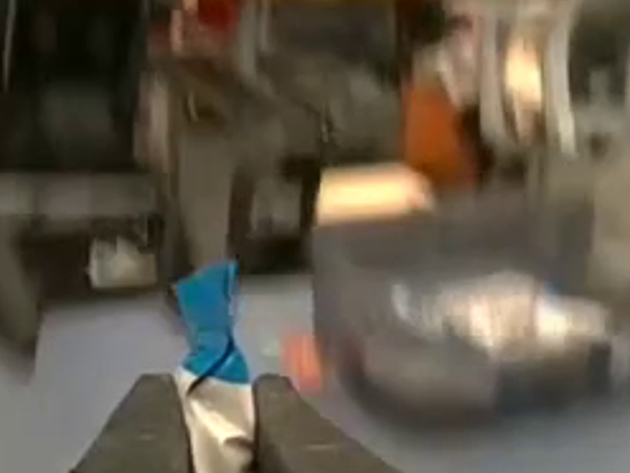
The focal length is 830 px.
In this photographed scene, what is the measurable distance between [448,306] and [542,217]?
10.4 centimetres

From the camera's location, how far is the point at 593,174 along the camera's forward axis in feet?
11.304

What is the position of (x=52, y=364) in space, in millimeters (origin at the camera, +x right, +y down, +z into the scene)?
(-161, 79, 482)

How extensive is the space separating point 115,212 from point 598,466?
0.313 metres

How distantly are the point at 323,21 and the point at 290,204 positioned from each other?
320.2 centimetres

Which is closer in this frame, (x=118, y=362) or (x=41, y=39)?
(x=41, y=39)

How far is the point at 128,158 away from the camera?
270 millimetres

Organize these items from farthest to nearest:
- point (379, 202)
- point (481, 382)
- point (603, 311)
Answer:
point (379, 202) → point (603, 311) → point (481, 382)

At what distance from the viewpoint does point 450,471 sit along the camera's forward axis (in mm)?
439

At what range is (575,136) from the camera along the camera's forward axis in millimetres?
2324

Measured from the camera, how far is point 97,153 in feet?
0.871

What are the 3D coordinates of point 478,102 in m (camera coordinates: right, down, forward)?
(0.436, -0.370, 2.452)

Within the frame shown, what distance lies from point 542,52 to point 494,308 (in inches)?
74.93

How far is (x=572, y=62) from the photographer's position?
7.487 ft

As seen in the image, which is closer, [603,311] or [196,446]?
[196,446]

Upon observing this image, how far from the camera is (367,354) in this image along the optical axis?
0.469 m

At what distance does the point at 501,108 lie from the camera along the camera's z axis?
2.355m
